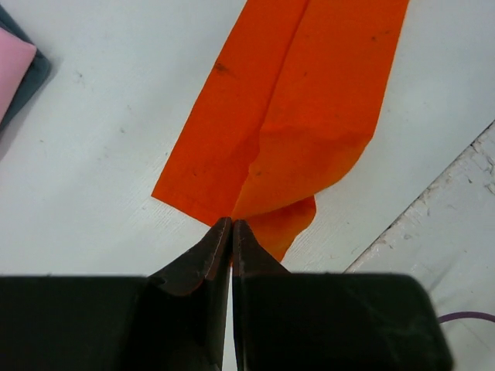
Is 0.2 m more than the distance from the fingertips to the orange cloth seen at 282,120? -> No.
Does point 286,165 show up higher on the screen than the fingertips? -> Yes.
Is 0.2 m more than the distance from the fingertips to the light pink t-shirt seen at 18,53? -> No.
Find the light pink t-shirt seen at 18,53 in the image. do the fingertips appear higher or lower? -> Lower.
